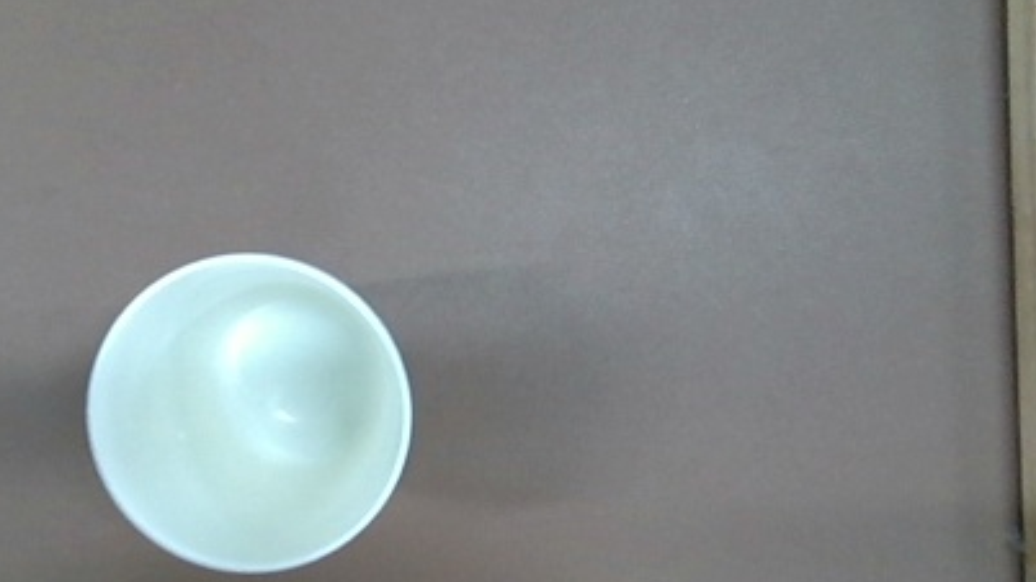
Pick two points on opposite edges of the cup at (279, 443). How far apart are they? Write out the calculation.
Actual size ≈ 7.7 cm
Edge pixels: (135, 299), (363, 526)
Size in the image = √((363 − 135)² + (526 − 299)²) = 322 px
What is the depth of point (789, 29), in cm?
30.1
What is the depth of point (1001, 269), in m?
0.304
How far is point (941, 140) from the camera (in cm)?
30.2
